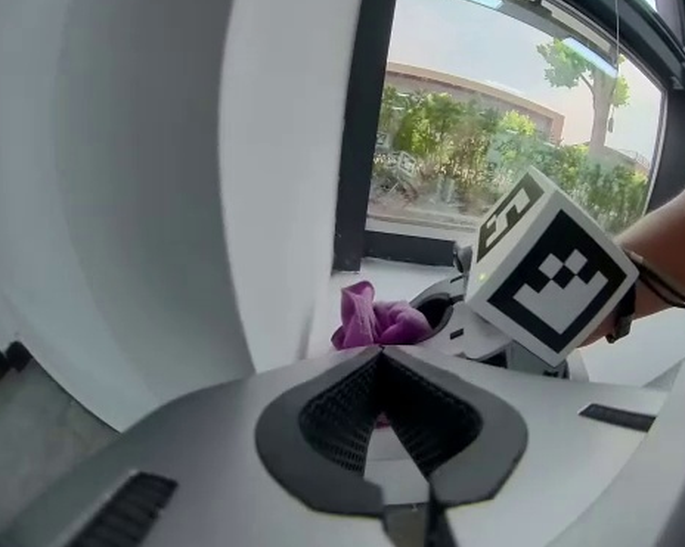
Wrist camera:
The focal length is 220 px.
Question: Estimate the camera's range to the cloth. Report lengths in inches. It may not be in the frame, in which case answer "none".
Answer: 7.0 in, roughly.

